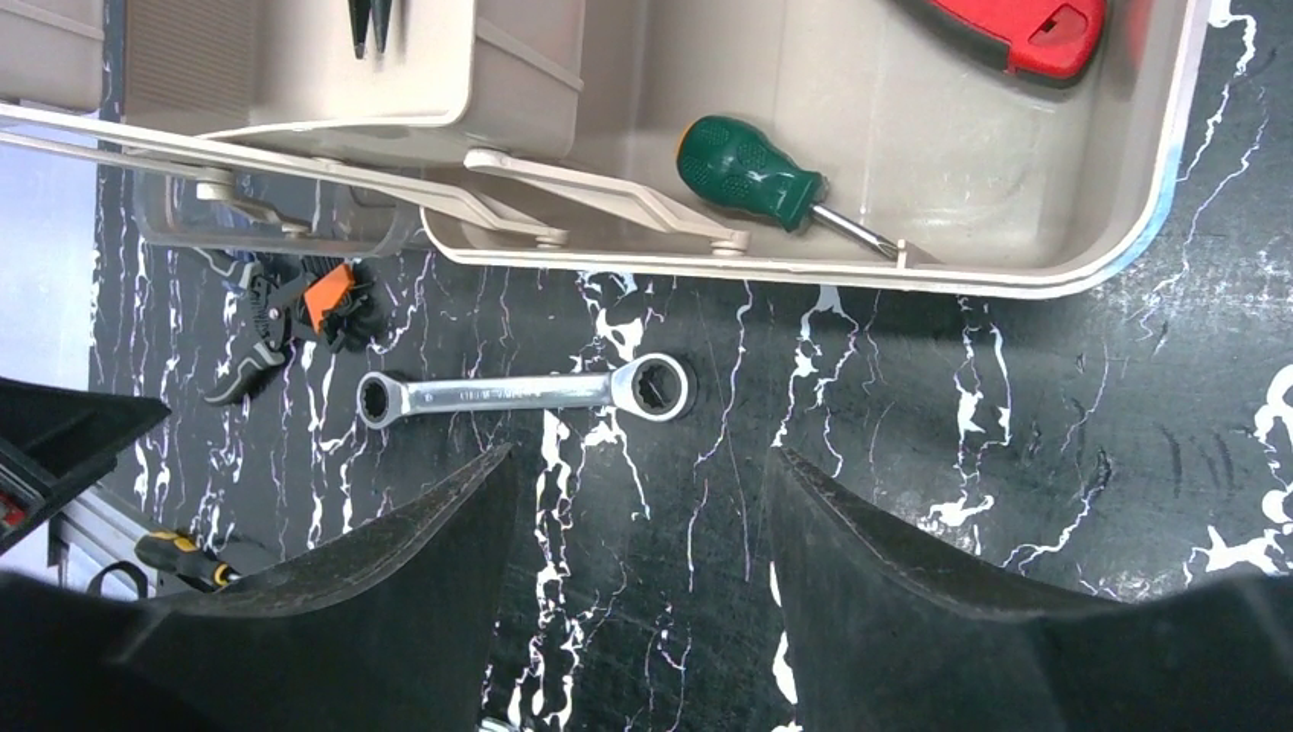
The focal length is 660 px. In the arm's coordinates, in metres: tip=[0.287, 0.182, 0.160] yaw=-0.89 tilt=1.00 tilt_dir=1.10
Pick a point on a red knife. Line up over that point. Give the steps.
Red knife: at (1029, 37)
Where the gripper would land: (827, 418)
Offset right in the image ≈ 0.076 m
Offset up in the image ≈ 0.127 m
Image right, in the arm's axes = (cos(yaw), sin(yaw)) = (cos(-0.89), sin(-0.89)) = (0.629, -0.777)
Image up, in the arm's axes = (-sin(yaw), cos(yaw)) = (0.777, 0.629)
Move = offset right × image right + offset up × image up = 0.076 × (0.629, -0.777) + 0.127 × (0.777, 0.629) = (0.146, 0.021) m
New position = tip + move = (0.287, 0.182) + (0.146, 0.021) = (0.433, 0.203) m
Length of the move = √(0.146² + 0.021²) = 0.148 m
Already lined up (within 0.02 m)? 0.148 ≥ 0.02, so no
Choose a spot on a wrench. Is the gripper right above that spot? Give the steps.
Wrench: at (648, 388)
Where the gripper would land: (827, 418)
Offset right in the image ≈ -0.083 m
Offset up in the image ≈ 0.012 m
Image right, in the arm's axes = (cos(yaw), sin(yaw)) = (cos(-0.89), sin(-0.89)) = (0.629, -0.777)
Image up, in the arm's axes = (-sin(yaw), cos(yaw)) = (0.777, 0.629)
Move = offset right × image right + offset up × image up = -0.083 × (0.629, -0.777) + 0.012 × (0.777, 0.629) = (-0.043, 0.072) m
New position = tip + move = (0.287, 0.182) + (-0.043, 0.072) = (0.244, 0.254) m
Length of the move = √((-0.043)² + 0.072²) = 0.084 m
Lined up (within 0.02 m)? 0.084 ≥ 0.02, so no
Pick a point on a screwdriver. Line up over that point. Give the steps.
Screwdriver: at (734, 168)
Where the gripper would land: (827, 418)
Offset right in the image ≈ -0.025 m
Offset up in the image ≈ 0.098 m
Image right, in the arm's axes = (cos(yaw), sin(yaw)) = (cos(-0.89), sin(-0.89)) = (0.629, -0.777)
Image up, in the arm's axes = (-sin(yaw), cos(yaw)) = (0.777, 0.629)
Move = offset right × image right + offset up × image up = -0.025 × (0.629, -0.777) + 0.098 × (0.777, 0.629) = (0.060, 0.081) m
New position = tip + move = (0.287, 0.182) + (0.060, 0.081) = (0.347, 0.263) m
Length of the move = √(0.060² + 0.081²) = 0.101 m
Already lined up (within 0.02 m)? 0.101 ≥ 0.02, so no
